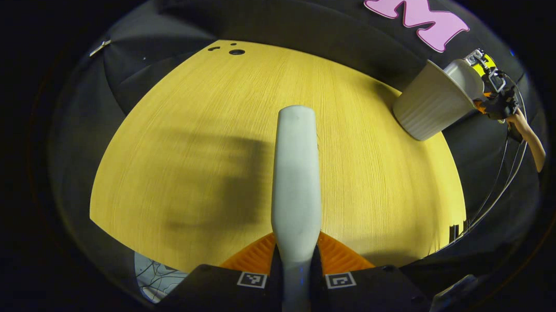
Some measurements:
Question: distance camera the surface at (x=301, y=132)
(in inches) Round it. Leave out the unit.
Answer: 5

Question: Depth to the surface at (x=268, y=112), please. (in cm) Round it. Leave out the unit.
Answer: 31

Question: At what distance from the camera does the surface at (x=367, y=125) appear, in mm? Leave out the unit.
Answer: 354

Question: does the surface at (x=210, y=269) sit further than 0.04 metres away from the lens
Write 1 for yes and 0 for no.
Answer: 1

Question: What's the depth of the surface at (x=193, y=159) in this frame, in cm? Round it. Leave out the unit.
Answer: 24

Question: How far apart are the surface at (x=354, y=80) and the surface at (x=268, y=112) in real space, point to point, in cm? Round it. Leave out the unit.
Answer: 37

